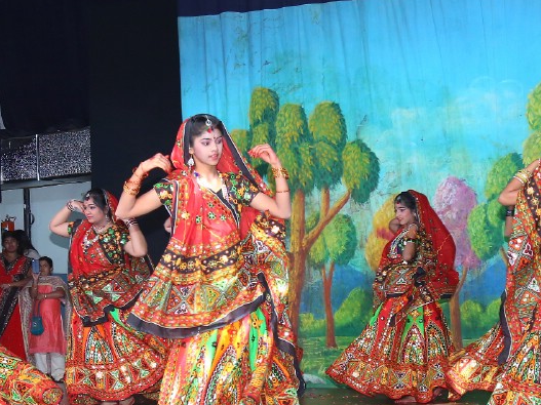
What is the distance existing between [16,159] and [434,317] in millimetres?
4617

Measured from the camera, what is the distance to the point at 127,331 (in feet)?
23.2

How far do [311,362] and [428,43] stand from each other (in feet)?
7.96

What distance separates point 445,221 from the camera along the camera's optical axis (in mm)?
8237

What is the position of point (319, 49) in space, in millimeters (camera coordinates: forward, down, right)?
(8738, -1098, 353)

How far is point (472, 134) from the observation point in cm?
812

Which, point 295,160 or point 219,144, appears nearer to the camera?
point 219,144

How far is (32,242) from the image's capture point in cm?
1109

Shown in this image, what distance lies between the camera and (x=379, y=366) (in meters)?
7.32

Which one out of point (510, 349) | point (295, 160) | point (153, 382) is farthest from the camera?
point (295, 160)

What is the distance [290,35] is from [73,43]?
1788 mm

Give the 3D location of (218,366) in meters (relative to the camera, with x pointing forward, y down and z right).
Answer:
(4.62, 0.64, -0.20)

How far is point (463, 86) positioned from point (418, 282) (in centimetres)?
159

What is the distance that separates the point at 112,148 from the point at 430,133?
2.40 metres

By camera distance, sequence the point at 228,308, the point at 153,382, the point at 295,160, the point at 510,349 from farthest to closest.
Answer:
the point at 295,160 → the point at 153,382 → the point at 510,349 → the point at 228,308

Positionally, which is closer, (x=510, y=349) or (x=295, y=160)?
(x=510, y=349)

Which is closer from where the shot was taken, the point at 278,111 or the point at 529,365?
the point at 529,365

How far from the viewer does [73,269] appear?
23.8 feet

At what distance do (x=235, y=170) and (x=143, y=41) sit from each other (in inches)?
177

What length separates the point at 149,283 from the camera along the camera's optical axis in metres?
4.84

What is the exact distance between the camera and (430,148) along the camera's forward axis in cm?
828

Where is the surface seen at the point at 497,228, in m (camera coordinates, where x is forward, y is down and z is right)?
(8.09, 0.17, 1.52)

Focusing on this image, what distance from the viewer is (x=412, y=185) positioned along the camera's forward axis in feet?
27.5
